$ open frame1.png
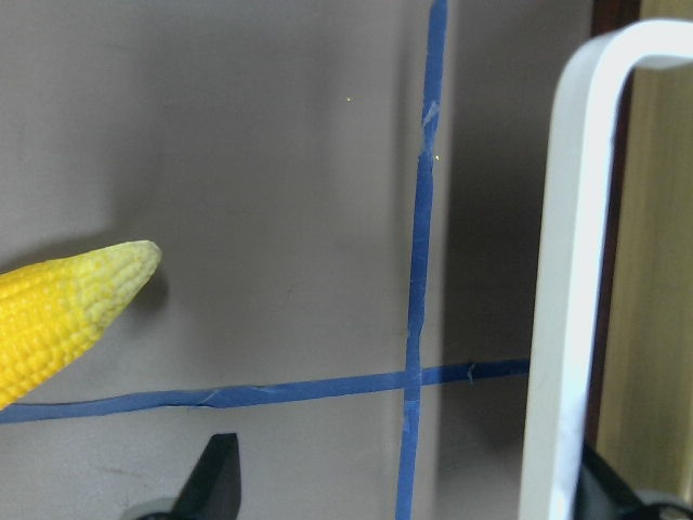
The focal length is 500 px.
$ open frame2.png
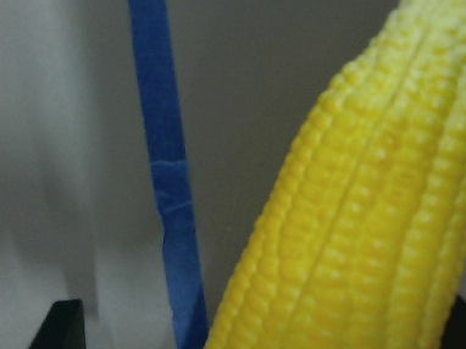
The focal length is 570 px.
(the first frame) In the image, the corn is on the left.
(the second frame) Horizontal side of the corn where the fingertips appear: left
